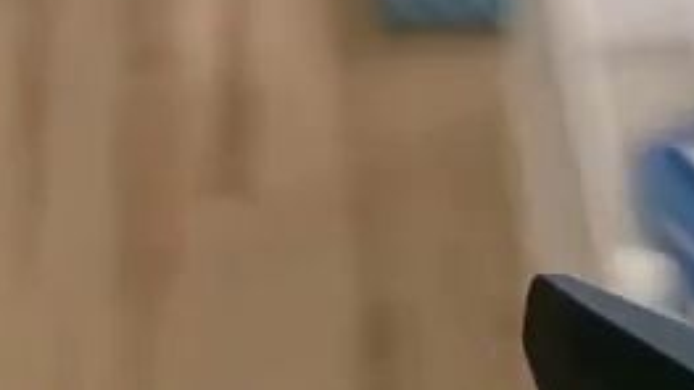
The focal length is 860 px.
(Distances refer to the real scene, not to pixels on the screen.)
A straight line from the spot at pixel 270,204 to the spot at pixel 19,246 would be 151 millimetres long.
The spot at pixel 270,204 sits 488 millimetres from the camera.
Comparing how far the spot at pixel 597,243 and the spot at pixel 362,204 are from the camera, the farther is the spot at pixel 362,204.
